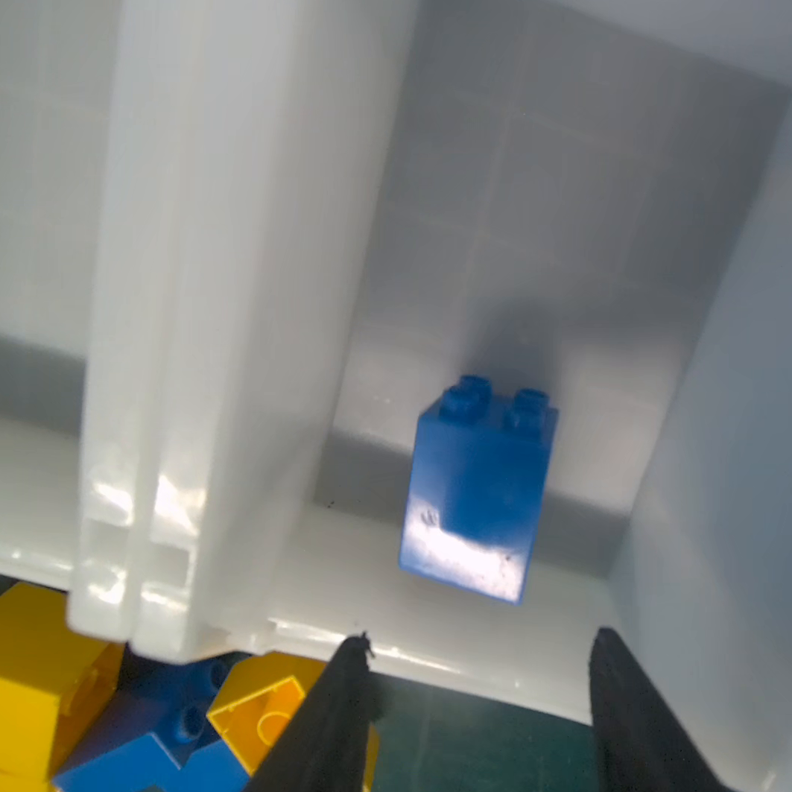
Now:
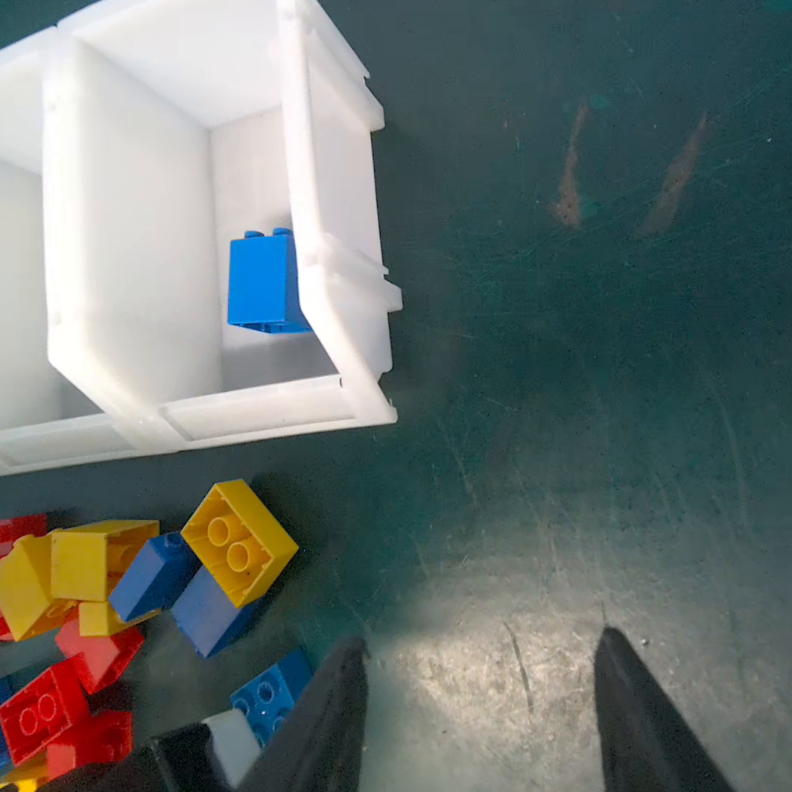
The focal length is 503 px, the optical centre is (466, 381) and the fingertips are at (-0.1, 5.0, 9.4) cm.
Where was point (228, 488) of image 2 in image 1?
[302, 672]
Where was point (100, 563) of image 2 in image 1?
[41, 733]
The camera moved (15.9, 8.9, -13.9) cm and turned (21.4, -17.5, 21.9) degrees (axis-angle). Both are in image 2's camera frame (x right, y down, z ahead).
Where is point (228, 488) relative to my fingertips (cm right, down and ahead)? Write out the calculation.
Same point in image 1: (302, 672)
Lens distortion: small
With the camera's turn undone = (302, 672) rotated by (-21.4, 17.5, -21.9) degrees = (635, 1026)
Disparity in y = 1026 - 488 = 538 px
Pixels from centre = 1026 - 381 = 645 px
Depth = (focal length * move down - pixels from centre * move ahead) / disparity = (503 * 8.9 - 645 * (-13.9)) / 538 = (4476.7 - (-8965.5)) / 538 = 13442.2 / 538 = 25.0 cm
Right of the camera ~ -11.8 cm
Down from the camera ~ 5.0 cm
From the fingertips = (right, down, depth) - fingertips = (-11.8, 5.0, 25.0) - (-0.1, 5.0, 9.4) = (-11.7, 0.0, 15.6) cm
Between the fingers? no
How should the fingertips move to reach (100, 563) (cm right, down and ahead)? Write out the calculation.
Same point in image 1: (41, 733)
Lens distortion: small
With the camera's turn undone = (41, 733) rotated by (-21.4, 17.5, -21.9) degrees = (351, 1179)
Disparity in y = 1179 - 563 = 616 px
Pixels from centre = 1179 - 381 = 798 px
Depth = (focal length * move down - pixels from centre * move ahead) / disparity = (503 * 8.9 - 798 * (-13.9)) / 616 = (4476.7 - (-11092.2)) / 616 = 15568.9 / 616 = 25.3 cm
Right of the camera ~ -18.5 cm
Down from the camera ~ 8.6 cm
From the fingertips = (right, down, depth) - fingertips = (-18.5, 8.6, 25.3) - (-0.1, 5.0, 9.4) = (-18.4, 3.6, 15.9) cm
Between the fingers? no
